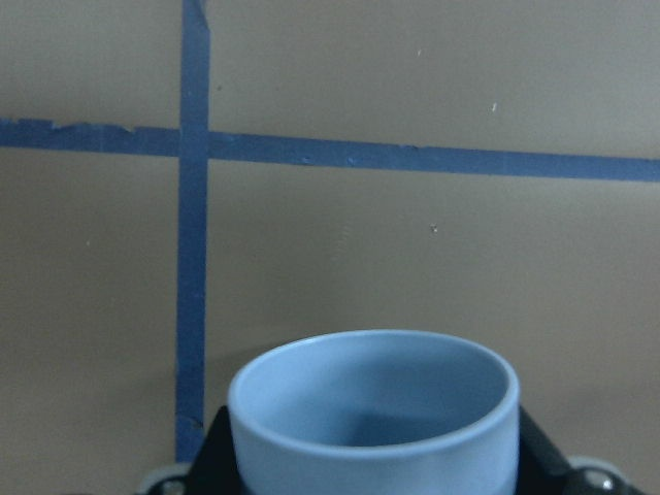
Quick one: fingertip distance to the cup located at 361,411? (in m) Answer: 0.009 meters
